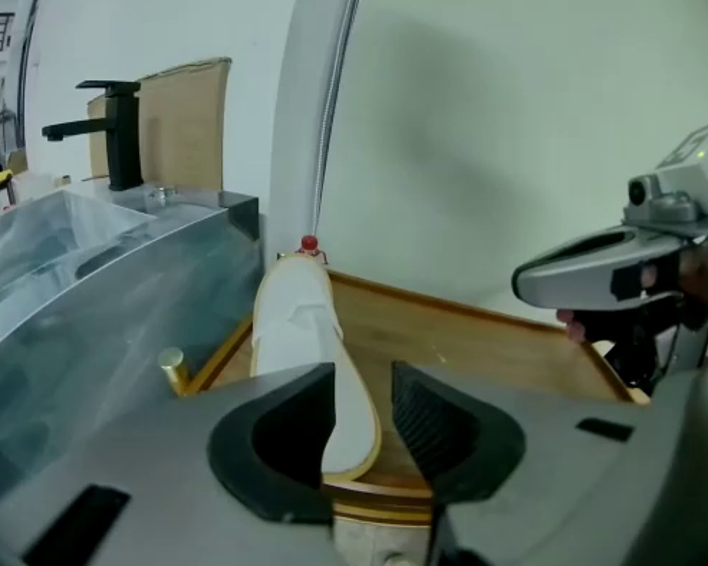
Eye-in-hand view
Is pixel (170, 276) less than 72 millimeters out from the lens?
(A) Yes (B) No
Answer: B
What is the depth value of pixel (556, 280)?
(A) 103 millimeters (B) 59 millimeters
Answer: A
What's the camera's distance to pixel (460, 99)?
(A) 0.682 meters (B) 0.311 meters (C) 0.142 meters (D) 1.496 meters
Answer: B
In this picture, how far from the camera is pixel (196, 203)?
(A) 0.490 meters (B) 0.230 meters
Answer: B
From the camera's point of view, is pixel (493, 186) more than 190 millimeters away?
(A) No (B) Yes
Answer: B
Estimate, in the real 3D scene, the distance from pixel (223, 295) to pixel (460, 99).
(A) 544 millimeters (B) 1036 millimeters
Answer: A
